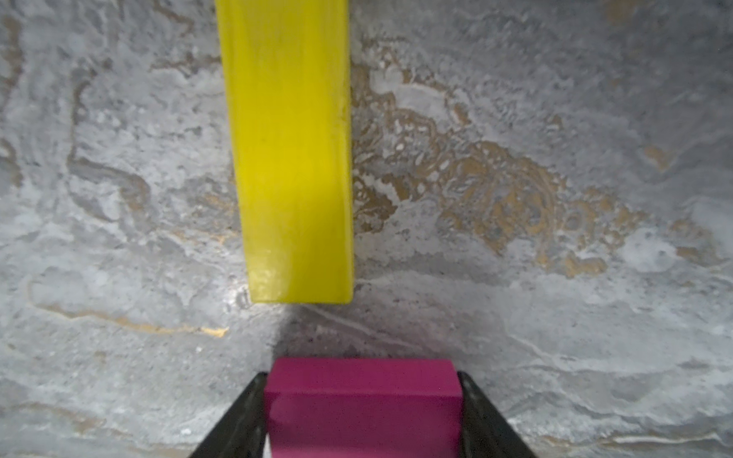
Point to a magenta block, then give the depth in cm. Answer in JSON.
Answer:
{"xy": [362, 409], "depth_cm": 8.3}

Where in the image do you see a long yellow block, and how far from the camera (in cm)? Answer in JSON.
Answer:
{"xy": [288, 145], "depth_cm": 6.9}

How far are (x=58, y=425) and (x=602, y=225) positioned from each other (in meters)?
0.208

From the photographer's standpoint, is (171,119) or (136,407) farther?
(136,407)

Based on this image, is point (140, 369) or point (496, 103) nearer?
point (496, 103)

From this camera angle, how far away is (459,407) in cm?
8.2

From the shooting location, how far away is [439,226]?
88 millimetres

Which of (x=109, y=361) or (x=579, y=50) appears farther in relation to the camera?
(x=109, y=361)

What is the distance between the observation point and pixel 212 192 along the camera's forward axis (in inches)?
3.42

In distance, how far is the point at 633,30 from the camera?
2.94 inches

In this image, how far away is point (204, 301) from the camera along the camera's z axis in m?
0.095

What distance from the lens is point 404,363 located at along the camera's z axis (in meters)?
0.093

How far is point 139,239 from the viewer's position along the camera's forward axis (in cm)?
9.1

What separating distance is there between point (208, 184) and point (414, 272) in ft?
0.230

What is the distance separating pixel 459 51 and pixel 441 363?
8.9cm

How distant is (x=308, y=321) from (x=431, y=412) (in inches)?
1.84

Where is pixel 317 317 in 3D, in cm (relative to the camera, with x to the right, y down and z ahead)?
(-1.7, 2.8, 9.6)

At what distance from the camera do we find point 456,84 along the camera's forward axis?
0.079 m

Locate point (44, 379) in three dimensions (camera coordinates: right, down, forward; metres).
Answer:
(-0.121, 0.053, 0.103)
